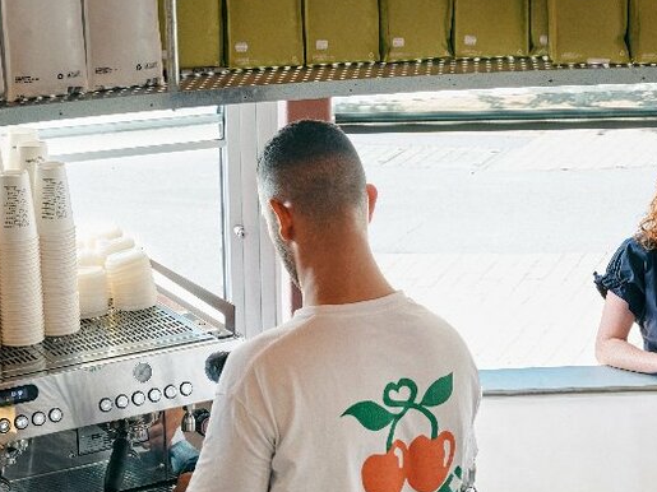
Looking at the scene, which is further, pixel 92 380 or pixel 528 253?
pixel 528 253

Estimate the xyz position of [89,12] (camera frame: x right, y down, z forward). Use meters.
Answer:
(-0.43, -0.42, 2.55)

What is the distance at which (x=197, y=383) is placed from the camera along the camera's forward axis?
252cm

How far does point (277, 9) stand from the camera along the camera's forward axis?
284 centimetres

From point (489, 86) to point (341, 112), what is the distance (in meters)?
1.29

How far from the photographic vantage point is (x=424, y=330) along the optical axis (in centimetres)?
208

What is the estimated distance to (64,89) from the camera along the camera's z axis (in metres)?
2.54

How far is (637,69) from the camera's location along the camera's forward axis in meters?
2.91

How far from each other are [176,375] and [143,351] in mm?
74

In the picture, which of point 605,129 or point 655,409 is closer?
point 655,409

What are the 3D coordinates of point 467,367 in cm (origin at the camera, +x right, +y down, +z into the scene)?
(21, 19, 213)

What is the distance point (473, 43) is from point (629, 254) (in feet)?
4.55

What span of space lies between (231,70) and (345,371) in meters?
1.02

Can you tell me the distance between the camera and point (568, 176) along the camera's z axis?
7646mm

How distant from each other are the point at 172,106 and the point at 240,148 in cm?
135

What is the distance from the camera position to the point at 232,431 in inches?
79.5

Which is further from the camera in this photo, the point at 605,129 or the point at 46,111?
the point at 605,129

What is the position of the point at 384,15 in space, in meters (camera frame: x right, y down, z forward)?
(0.12, -0.48, 2.90)

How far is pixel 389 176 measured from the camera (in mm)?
6574

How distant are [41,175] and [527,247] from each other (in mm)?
5125

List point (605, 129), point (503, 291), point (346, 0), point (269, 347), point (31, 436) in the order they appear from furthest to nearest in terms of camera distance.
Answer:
point (503, 291)
point (605, 129)
point (346, 0)
point (31, 436)
point (269, 347)

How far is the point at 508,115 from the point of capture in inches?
165

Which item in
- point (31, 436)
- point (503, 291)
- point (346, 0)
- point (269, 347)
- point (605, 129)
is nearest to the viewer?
point (269, 347)
